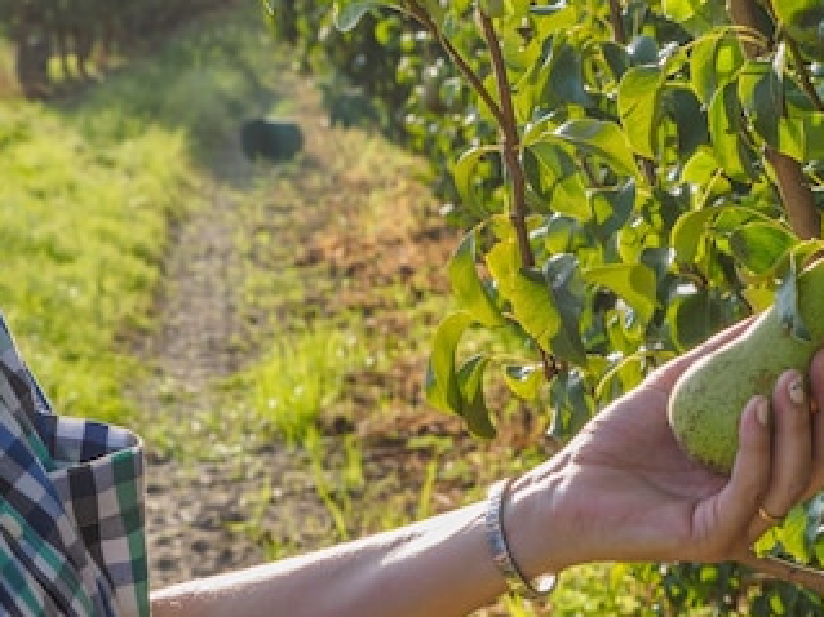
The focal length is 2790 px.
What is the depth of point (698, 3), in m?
1.26
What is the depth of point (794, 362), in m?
1.11
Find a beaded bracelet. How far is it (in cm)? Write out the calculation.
Location: (504, 548)
Opposite edges: (486, 491), (535, 597)
Size in pixels = sqrt((535 - 486)^2 + (597 - 491)^2) = 117 px
True size ≈ 5.4 cm
Depth = focal length * true size / size in pixels = 2790 * 5.4 / 117 = 128.8 cm
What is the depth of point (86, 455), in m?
1.31
